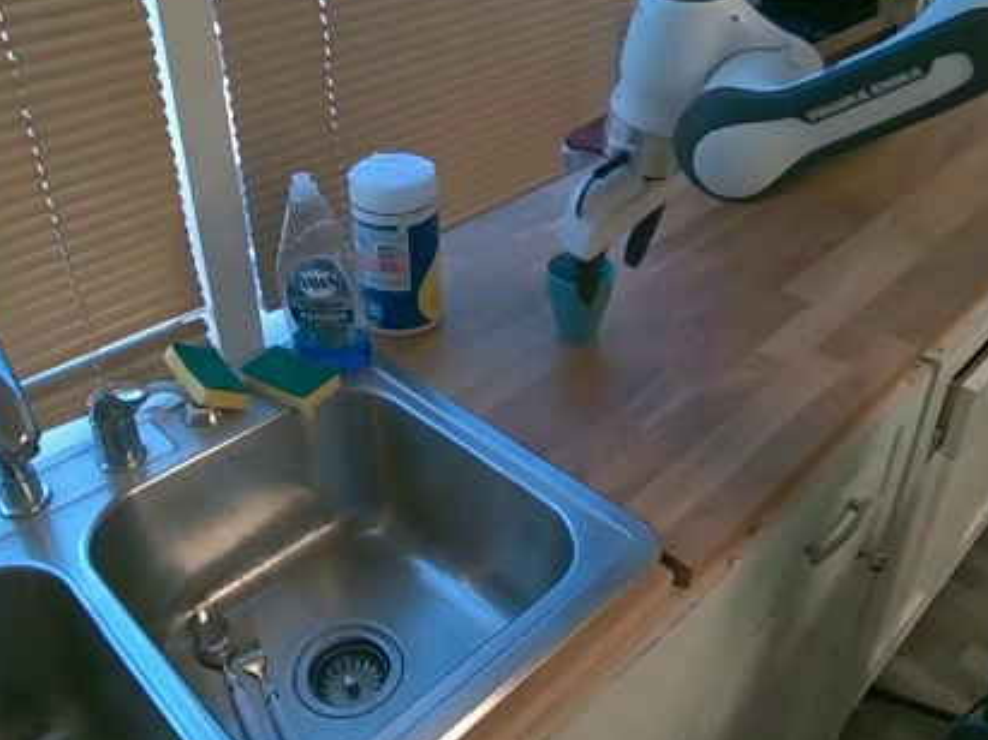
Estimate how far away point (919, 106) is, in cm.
69.0
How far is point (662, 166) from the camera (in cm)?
89.2
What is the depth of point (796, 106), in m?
0.72
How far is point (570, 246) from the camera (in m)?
0.92
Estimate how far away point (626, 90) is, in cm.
86.4
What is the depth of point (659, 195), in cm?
97.8
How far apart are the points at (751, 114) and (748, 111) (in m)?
0.003
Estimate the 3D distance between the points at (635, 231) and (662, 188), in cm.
8.5
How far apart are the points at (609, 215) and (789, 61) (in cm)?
21.2
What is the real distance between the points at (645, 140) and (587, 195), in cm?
7.1
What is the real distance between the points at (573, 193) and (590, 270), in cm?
11.5
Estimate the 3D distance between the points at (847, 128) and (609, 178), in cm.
23.6
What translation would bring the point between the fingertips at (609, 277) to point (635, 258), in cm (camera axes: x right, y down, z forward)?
3.1, -2.1, 1.6
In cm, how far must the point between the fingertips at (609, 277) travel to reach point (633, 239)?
5.0
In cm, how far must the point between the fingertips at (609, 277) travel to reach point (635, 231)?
5.7
